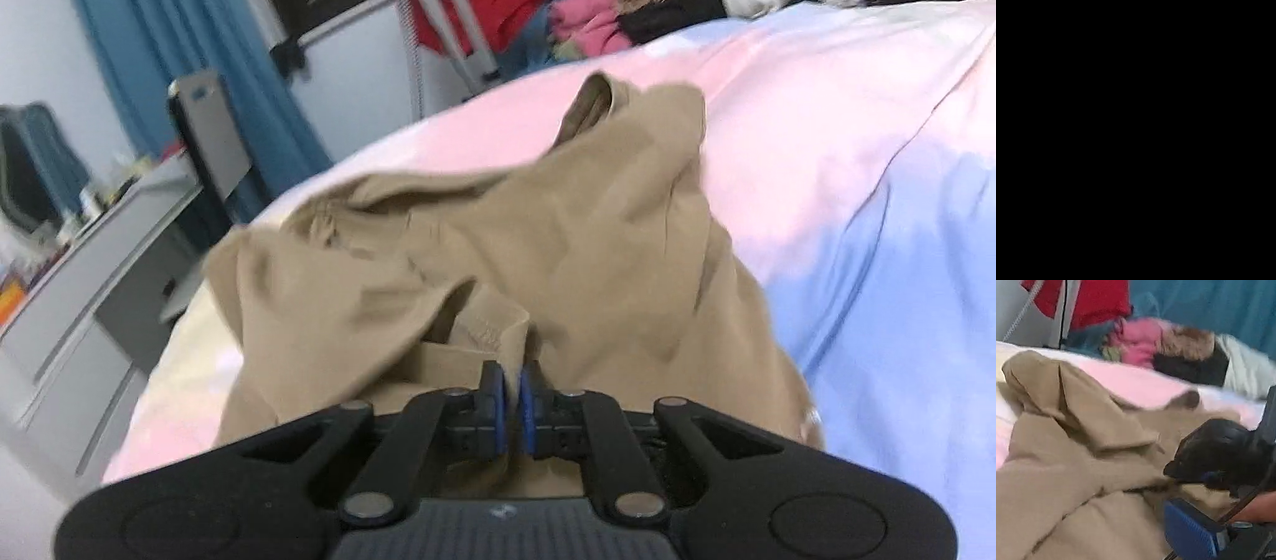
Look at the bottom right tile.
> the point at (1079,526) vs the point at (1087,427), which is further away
point at (1087,427)
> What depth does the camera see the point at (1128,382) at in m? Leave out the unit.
0.691
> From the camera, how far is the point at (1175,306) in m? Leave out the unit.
1.787
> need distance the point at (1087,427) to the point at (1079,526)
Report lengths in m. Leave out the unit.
0.143
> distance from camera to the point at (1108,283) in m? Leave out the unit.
1.371
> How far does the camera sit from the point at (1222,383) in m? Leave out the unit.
1.453
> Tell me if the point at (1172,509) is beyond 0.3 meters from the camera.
no
